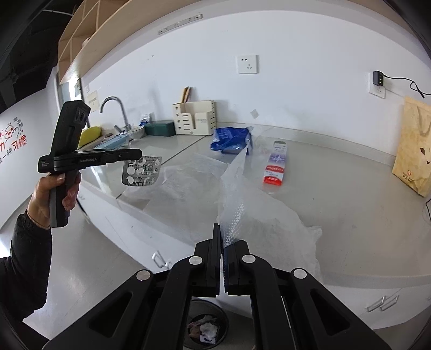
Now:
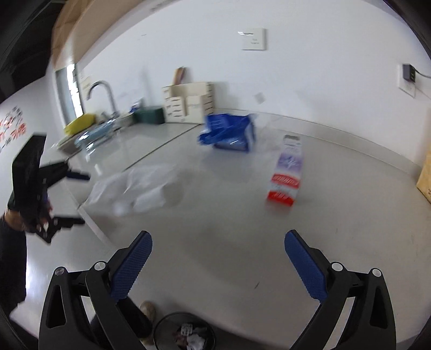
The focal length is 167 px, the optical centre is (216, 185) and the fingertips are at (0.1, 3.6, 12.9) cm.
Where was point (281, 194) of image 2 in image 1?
[272, 177]
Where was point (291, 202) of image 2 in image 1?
[280, 182]
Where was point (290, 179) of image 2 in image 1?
[278, 168]
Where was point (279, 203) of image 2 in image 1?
[271, 183]
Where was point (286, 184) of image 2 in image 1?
[275, 171]
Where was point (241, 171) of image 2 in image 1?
[243, 168]
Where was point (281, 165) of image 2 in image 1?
[272, 160]
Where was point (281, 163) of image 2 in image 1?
[272, 159]
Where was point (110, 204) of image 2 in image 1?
[148, 194]
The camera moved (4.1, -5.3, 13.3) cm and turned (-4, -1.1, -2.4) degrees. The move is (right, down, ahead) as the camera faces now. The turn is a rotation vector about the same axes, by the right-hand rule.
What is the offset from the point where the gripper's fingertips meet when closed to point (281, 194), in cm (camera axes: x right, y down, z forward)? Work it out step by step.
In image 1: (272, 177)
Lens distortion: too large to triangulate
Depth by eye ≈ 24.8 cm
Right of the camera ≈ 10.1 cm
Down from the camera ≈ 1.4 cm
Offset = (right, down, depth) - fingertips = (10.1, 1.4, 24.8) - (0.1, 3.6, 12.9) = (10.0, -2.2, 11.9) cm
Between the fingers? no
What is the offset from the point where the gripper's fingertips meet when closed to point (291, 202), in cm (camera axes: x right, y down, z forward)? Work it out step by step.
In image 1: (280, 182)
Lens distortion: small
Without the rotation = (280, 182) rotated by (4, 1.1, 2.4) degrees = (284, 173)
Disparity in y = 173 - 202 = -29 px
Pixels from centre = 173 - 185 = -12 px
Depth = (focal length · move down - pixels from centre · move ahead) / disparity = (167 · (-5.3) - (-12) · 13.3) / (-29) = (-885.1 - (-159.6)) / (-29) = -725.5 / (-29) = 25.0 cm
Right of the camera ≈ 12.1 cm
Down from the camera ≈ 2.7 cm
Offset = (right, down, depth) - fingertips = (12.1, 2.7, 25.0) - (0.1, 3.6, 12.9) = (12.0, -0.9, 12.1) cm
Between the fingers? no
